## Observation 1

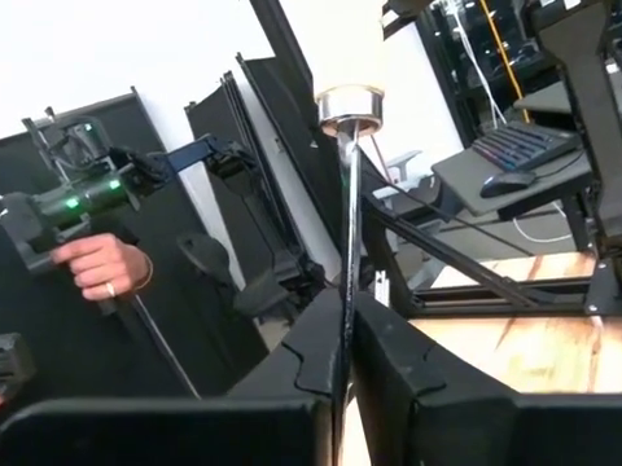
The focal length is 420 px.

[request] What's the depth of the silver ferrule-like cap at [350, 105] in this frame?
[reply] 0.10 m
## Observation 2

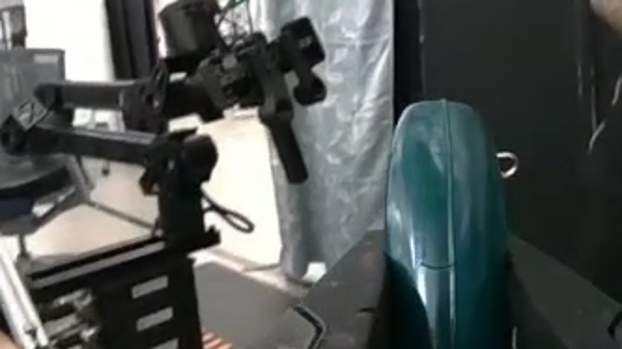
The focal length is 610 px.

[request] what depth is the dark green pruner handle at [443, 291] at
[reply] 0.08 m
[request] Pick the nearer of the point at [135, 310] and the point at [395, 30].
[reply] The point at [135, 310]
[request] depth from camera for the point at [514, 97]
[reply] 1.81 m
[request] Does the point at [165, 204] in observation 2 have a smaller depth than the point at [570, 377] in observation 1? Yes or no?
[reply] No
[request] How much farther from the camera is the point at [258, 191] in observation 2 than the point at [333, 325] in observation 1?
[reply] 3.41 m
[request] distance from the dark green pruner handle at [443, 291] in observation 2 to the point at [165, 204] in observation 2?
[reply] 0.78 m
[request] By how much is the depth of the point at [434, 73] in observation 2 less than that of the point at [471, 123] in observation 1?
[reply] 1.36 m
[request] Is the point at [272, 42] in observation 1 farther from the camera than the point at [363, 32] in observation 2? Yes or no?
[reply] No
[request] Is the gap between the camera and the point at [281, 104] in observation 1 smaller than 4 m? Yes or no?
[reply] Yes
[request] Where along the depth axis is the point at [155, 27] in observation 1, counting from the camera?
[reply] 2.95 m
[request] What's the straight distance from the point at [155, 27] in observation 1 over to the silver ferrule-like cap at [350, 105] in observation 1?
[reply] 3.38 m
